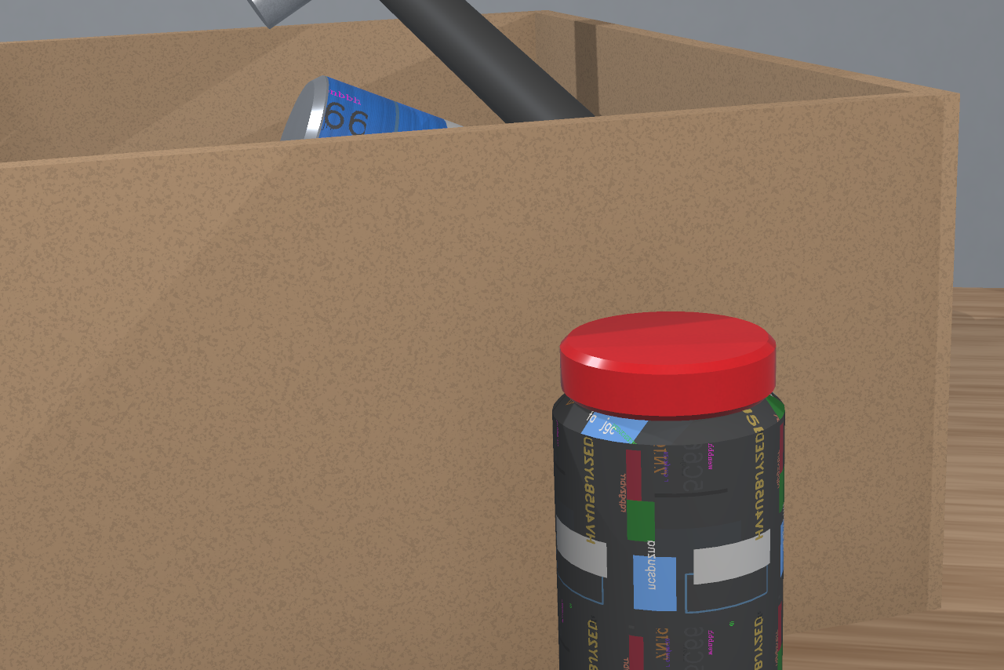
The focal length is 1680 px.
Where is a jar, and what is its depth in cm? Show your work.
Position in the image: (669, 495)
Endpoints: (554, 490), (783, 490)
Size in pixels = 783 - 554 = 229 px
Physical size: about 6.1 cm
Depth = focal length * physical size / size in pixels = 1680 * 6.1 / 229 = 44.8 cm
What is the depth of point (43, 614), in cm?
46.8
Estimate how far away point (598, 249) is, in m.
0.490
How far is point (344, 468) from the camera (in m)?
0.484
